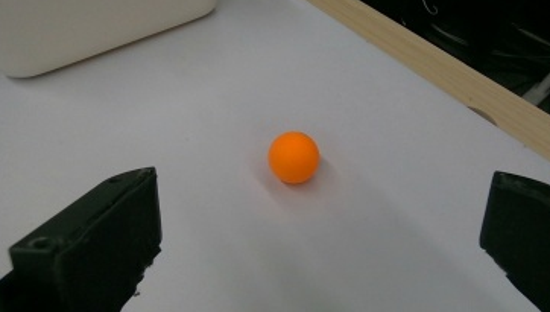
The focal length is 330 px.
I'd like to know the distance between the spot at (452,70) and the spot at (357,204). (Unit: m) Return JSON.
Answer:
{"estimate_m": 0.250}
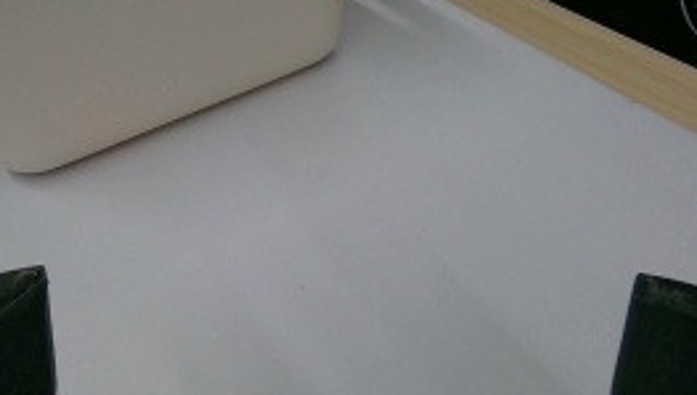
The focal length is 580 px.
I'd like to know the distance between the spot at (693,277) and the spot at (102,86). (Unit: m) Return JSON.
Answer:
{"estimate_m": 0.304}
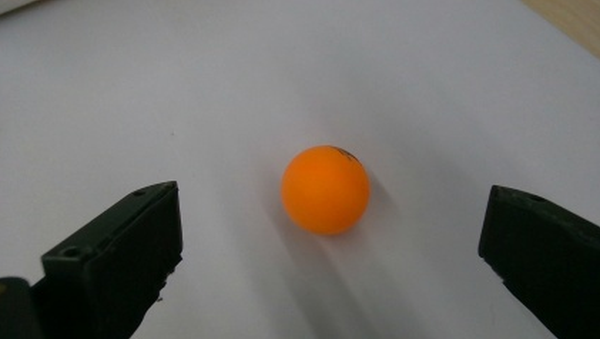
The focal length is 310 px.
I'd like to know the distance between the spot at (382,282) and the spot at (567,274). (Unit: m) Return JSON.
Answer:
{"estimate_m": 0.086}
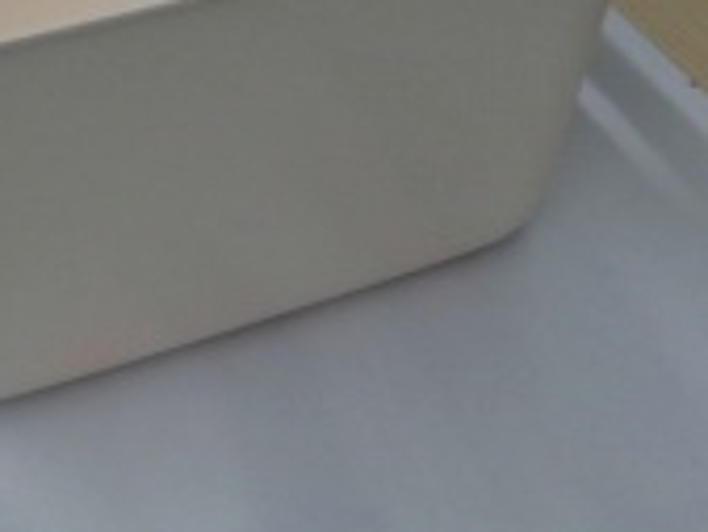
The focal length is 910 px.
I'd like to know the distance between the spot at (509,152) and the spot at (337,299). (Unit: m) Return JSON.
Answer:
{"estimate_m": 0.080}
